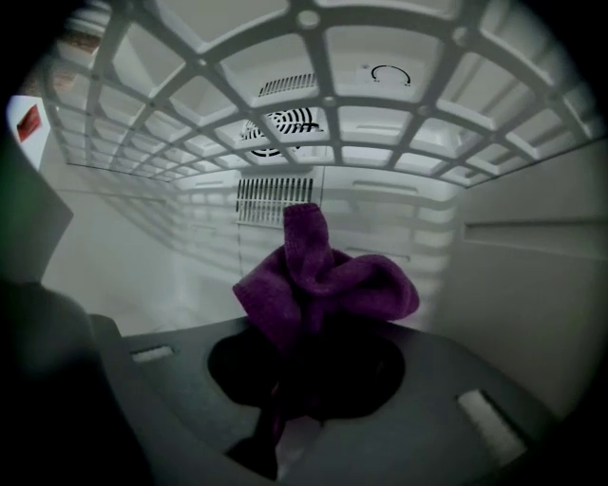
1. Depth to the point at (x=394, y=332), please. Answer in cm. Reply in plain English.
It's roughly 6.0 cm from the lens.
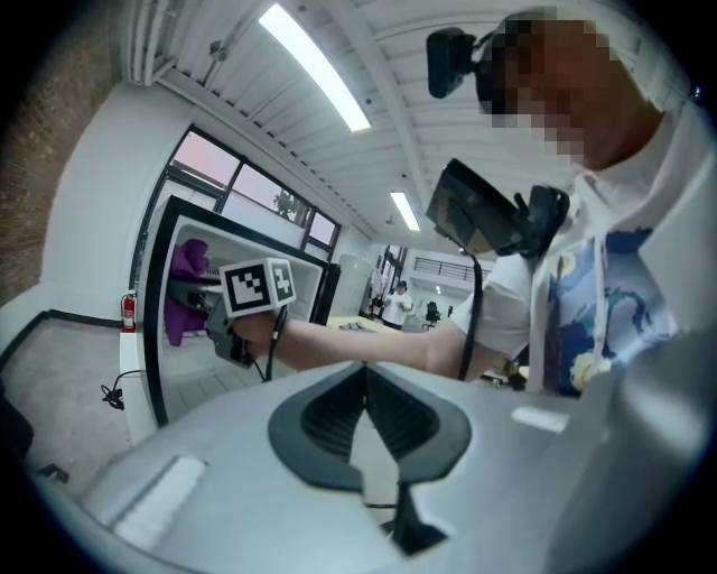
2. Depth to the point at (x=242, y=206), please. Answer in cm. Reply in plain English.
It's roughly 190.7 cm from the lens.
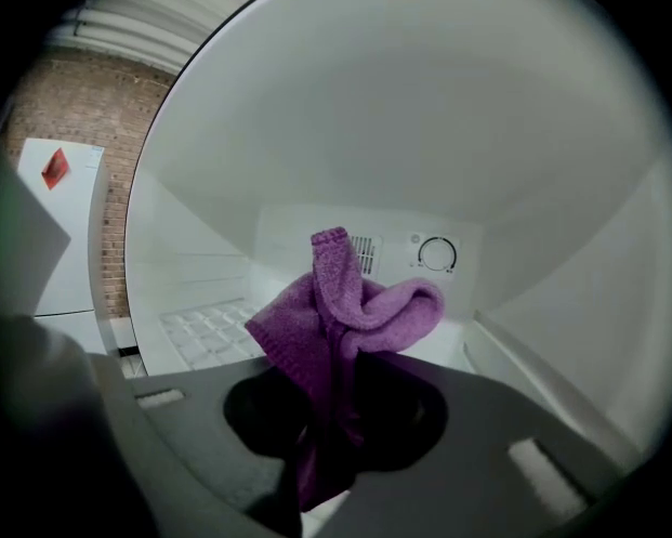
3. Depth to the point at (x=286, y=200), please. Answer in cm. Reply in plain English.
It's roughly 22.1 cm from the lens.
